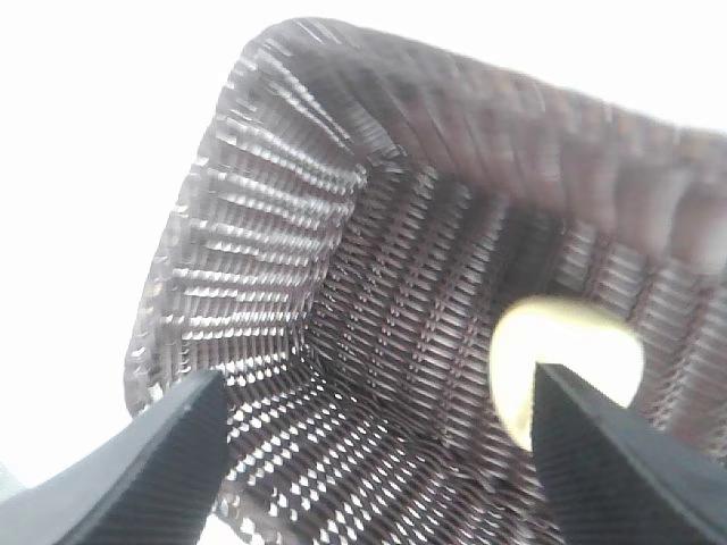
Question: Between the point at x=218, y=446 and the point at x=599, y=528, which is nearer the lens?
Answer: point at x=599, y=528

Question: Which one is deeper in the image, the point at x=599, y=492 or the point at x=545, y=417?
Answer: point at x=545, y=417

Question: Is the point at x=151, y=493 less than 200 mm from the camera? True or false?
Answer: true

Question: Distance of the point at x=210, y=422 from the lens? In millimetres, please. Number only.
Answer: 112

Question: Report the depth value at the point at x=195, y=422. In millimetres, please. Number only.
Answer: 104

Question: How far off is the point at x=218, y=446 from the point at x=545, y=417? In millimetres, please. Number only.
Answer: 64

